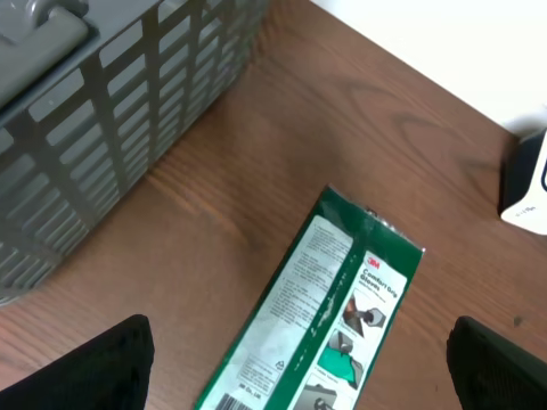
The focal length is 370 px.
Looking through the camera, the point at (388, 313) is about 15.7 in away.
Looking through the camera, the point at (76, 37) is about 4.5 in away.
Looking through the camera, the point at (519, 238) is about 18.8 in away.
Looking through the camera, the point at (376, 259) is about 16.3 in away.
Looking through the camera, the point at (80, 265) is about 13.9 in away.
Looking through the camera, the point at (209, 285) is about 14.7 in away.
